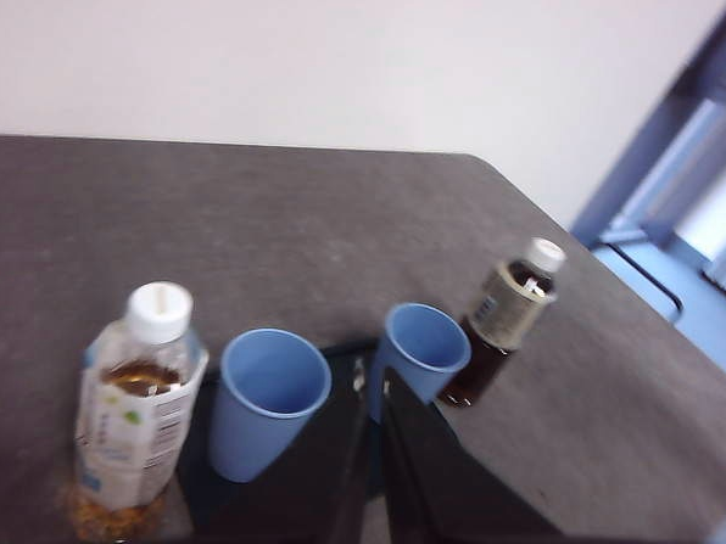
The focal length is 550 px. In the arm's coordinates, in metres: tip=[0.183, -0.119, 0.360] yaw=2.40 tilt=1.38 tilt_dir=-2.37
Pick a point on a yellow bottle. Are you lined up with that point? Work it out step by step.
Yellow bottle: pixel (134, 411)
Where the gripper would land if it went straight down: below the image
Error right in the image ≈ -0.080 m
Error up in the image ≈ 0.125 m
Image right, in the arm's axes = (cos(yaw), sin(yaw)) = (cos(2.40), sin(2.40)) = (-0.737, 0.675)
Image up, in the arm's axes = (-sin(yaw), cos(yaw)) = (-0.675, -0.737)
Move = error right * image right + error up * image up = -0.080 * (-0.737, 0.675) + 0.125 * (-0.675, -0.737) = (-0.025, -0.146) m
New position = tip + move = (0.183, -0.119) + (-0.025, -0.146) = (0.158, -0.265) m
Length of the move = sqrt((-0.025)^2 + (-0.146)^2) = 0.148 m
Lined up (within 0.02 m)? 0.148 >= 0.02, so no
